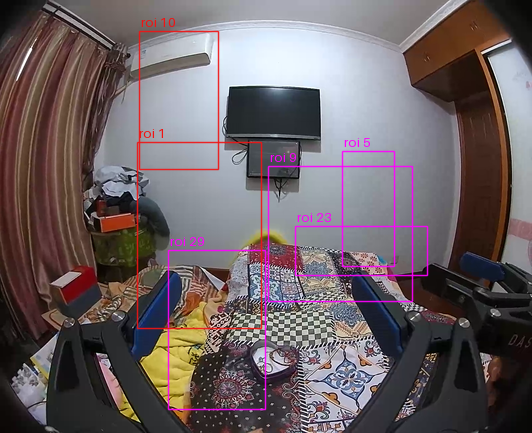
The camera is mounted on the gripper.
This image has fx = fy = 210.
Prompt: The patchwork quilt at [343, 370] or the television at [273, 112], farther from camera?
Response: the television

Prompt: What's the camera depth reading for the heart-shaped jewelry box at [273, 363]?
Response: 0.32 m

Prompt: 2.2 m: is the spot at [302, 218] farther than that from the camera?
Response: no

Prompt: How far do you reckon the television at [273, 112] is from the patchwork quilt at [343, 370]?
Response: 1.57 m

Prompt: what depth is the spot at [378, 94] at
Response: 1.44 m

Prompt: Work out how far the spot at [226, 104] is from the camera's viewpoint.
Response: 1.43 m

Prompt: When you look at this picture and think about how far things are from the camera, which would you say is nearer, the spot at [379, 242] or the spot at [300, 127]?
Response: the spot at [300, 127]

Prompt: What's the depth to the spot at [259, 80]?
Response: 1.44 m

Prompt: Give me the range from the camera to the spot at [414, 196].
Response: 1.58 m

